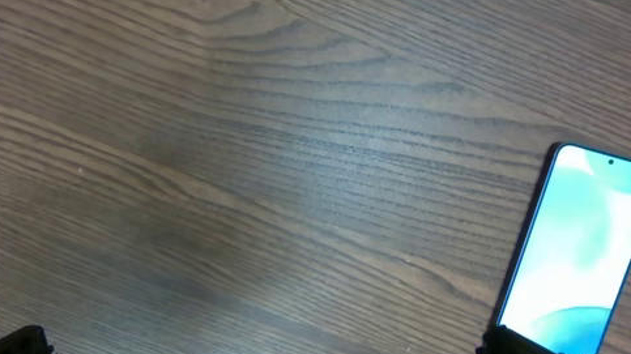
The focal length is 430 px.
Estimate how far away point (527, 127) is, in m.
0.286
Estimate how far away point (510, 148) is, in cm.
28.8
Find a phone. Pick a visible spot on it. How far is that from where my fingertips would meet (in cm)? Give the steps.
Where the fingertips would meet: pixel (251, 352), depth ~ 9.5 cm
Phone: pixel (592, 203), depth ~ 28.3 cm
Forward = object depth - fingertip depth = 28.3 - 9.5 = 18.8 cm
Right of the fingertips ~ 22.8 cm
Down from the fingertips ~ -3.3 cm
Straight-line distance = sqrt(forward**2 + right**2 + down**2) = sqrt(18.8**2 + 22.8**2 + (-3.3)**2) = 29.7 cm
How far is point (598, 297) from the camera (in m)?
0.291
